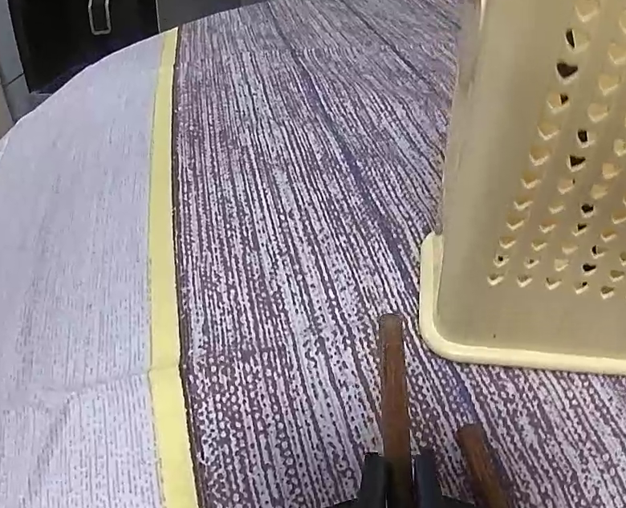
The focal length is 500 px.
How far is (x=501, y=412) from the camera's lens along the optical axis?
139 mm

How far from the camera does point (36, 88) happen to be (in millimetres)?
776

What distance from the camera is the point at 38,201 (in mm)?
232

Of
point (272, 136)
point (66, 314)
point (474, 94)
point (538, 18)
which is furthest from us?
point (272, 136)

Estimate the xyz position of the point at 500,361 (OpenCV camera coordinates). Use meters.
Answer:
(0.061, 0.034, 0.150)

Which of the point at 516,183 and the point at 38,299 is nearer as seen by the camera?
the point at 516,183

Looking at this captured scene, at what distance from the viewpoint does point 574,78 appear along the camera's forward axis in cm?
8.3

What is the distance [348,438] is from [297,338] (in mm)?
40

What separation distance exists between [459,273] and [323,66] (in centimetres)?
23.7

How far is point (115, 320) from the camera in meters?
0.173

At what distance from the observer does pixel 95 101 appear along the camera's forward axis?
0.307m

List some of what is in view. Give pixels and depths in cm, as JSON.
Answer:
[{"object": "round table", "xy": [278, 138], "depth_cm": 25.5}, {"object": "brown wooden chopstick", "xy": [392, 379], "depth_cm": 14.8}]

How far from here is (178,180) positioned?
23.3 cm

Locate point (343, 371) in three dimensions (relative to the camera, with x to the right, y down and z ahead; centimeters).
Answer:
(0.9, 3.7, 15.3)

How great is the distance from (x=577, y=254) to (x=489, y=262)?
2.4 centimetres

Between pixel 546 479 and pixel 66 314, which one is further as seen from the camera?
pixel 66 314

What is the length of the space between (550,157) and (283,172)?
152 mm

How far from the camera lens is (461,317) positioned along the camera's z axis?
145mm
